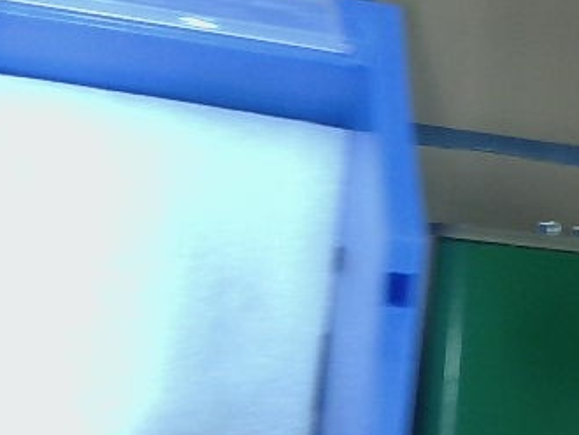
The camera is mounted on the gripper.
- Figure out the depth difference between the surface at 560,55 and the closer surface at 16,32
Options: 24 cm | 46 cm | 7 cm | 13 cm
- 7 cm
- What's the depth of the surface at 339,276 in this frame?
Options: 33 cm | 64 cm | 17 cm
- 33 cm
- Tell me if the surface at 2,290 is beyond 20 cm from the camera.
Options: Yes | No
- Yes
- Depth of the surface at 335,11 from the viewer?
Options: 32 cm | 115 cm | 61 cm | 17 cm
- 32 cm
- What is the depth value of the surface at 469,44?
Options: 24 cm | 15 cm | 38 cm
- 38 cm
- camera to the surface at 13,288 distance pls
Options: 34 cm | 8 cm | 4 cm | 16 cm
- 34 cm
